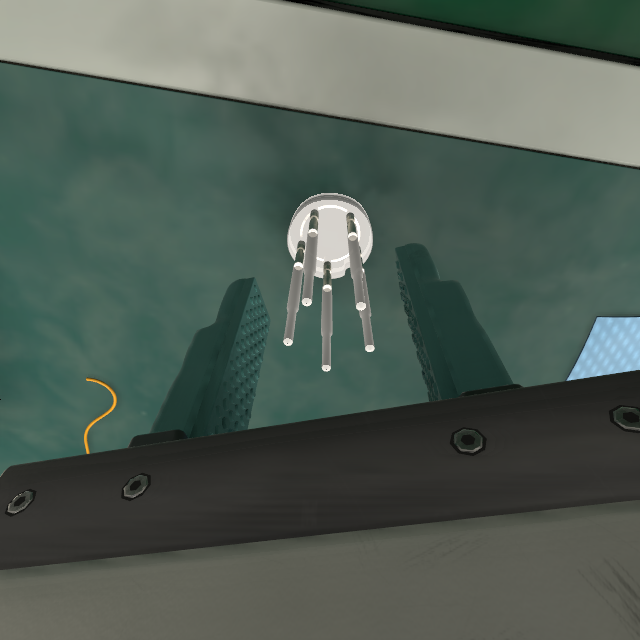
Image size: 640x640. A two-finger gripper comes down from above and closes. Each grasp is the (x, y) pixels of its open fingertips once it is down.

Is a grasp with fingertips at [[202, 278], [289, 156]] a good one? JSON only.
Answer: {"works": false, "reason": "misses"}

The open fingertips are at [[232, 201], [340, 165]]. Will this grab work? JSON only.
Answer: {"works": false, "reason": "misses"}

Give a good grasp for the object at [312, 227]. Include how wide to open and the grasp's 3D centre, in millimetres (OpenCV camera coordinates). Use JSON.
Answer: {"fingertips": [[258, 283], [389, 282]], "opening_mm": 47, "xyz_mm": [1, -13, 150]}

